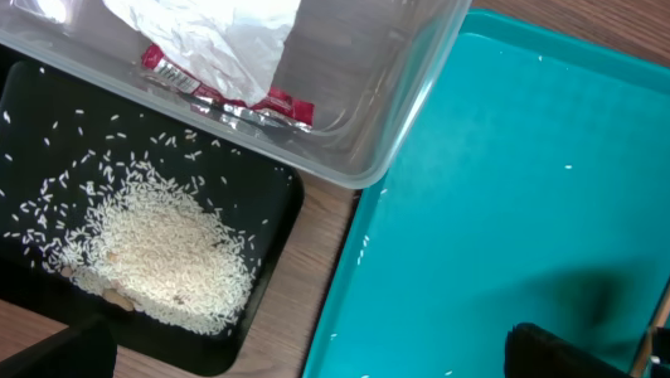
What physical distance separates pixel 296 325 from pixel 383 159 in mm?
197

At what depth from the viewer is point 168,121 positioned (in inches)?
12.74

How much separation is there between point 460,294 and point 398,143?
0.187 m

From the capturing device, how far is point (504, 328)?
0.365 m

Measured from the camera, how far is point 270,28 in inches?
11.78

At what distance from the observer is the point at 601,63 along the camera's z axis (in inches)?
12.87

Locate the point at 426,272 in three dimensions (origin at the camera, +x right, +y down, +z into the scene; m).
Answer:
(0.077, 0.072, 0.354)

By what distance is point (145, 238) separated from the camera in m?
0.337

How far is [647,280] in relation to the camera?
14.27 inches

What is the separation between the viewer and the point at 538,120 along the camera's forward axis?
1.105 feet

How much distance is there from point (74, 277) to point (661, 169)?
502 millimetres

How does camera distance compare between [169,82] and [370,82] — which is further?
[370,82]

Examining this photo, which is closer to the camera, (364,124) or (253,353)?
(364,124)

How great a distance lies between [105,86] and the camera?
229mm

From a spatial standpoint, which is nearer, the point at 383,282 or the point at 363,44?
the point at 363,44

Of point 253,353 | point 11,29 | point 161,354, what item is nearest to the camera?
point 11,29

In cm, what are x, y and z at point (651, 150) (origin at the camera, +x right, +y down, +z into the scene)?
(25.7, -3.1, 34.5)

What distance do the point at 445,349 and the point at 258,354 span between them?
0.166 metres

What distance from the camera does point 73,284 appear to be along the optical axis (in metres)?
0.340

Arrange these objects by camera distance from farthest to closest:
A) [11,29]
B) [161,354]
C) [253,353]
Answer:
[253,353] → [161,354] → [11,29]

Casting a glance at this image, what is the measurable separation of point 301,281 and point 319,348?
0.063 metres

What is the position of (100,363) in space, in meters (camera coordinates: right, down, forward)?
(-0.052, 0.038, 0.086)

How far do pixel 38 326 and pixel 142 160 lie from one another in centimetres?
18.5
